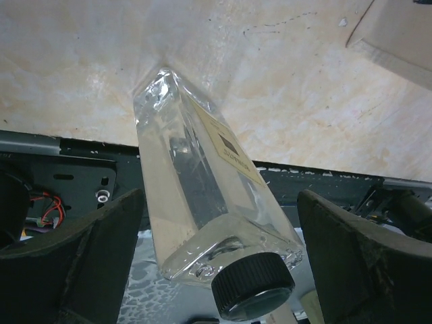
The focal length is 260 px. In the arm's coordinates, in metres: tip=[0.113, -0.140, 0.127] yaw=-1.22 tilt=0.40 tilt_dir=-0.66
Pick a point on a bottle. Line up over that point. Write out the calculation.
Bottle: pixel (192, 176)
Where the gripper would land: (221, 196)
Error right in the image ≈ -0.016 m
Error up in the image ≈ 0.022 m
Image right, in the arm's axes = (cos(yaw), sin(yaw)) = (cos(-1.22), sin(-1.22)) = (0.344, -0.939)
Image up, in the arm's axes = (-sin(yaw), cos(yaw)) = (0.939, 0.344)
Move = error right × image right + error up × image up = -0.016 × (0.344, -0.939) + 0.022 × (0.939, 0.344) = (0.015, 0.023) m
New position = tip + move = (0.113, -0.140) + (0.015, 0.023) = (0.128, -0.117) m
Distance to move = √(0.015² + 0.023²) = 0.027 m
Lined up before the move (within 0.02 m)? 0.027 ≥ 0.02, so no
